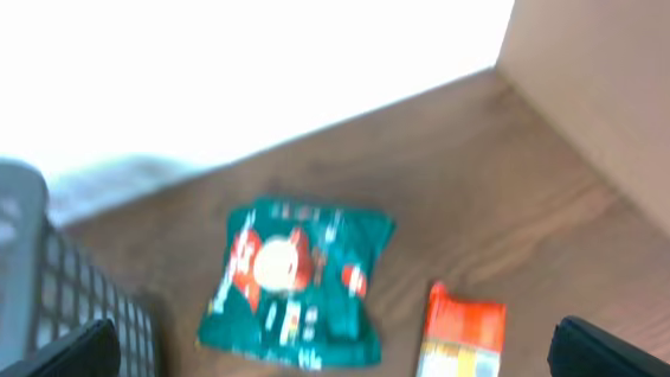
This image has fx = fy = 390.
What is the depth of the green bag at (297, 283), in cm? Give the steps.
Real size ≈ 18.9 cm
Opposite edges: (286, 363), (308, 205)
Size in the image = √((308 - 286)² + (363 - 205)²) = 160 px
Distance = focal length · real size / size in the image = 390 · 18.9 / 160 = 46.1 cm
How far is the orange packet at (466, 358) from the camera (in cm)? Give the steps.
Real size ≈ 8.6 cm
Opposite edges: (421, 354), (498, 361)
Size in the image = √((498 - 421)² + (361 - 354)²) = 77 px
Distance = focal length · real size / size in the image = 390 · 8.6 / 77 = 43.6 cm
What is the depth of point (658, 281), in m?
0.48
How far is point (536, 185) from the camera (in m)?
0.57
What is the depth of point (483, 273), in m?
0.51
